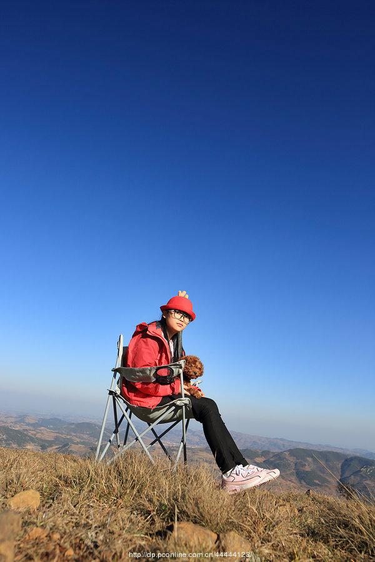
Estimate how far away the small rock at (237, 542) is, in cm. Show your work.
Endpoints: (219, 543), (250, 543)
Real span: about 19.7 cm
Span in pixels = 250 - 219 = 31 px
Focal length: about 320 px
Distance = focal length * real span / span in pixels = 320 * 19.7 / 31 = 203.4 cm
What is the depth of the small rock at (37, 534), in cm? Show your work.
Endpoints: (25, 536), (47, 533)
Real span: about 13.8 cm
Span in pixels = sqrt((47 - 25)^2 + (536 - 533)^2) = 22 px
Distance = focal length * real span / span in pixels = 320 * 13.8 / 22 = 200.7 cm
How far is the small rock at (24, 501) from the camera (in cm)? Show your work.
Endpoints: (7, 502), (40, 499)
Real span: about 25.6 cm
Span in pixels = sqrt((40 - 7)^2 + (502 - 499)^2) = 33 px
Distance = focal length * real span / span in pixels = 320 * 25.6 / 33 = 248.2 cm
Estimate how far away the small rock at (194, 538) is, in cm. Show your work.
Endpoints: (172, 529), (216, 545)
Real span: about 30.2 cm
Span in pixels = sqrt((216 - 172)^2 + (545 - 529)^2) = 47 px
Distance = focal length * real span / span in pixels = 320 * 30.2 / 47 = 205.6 cm
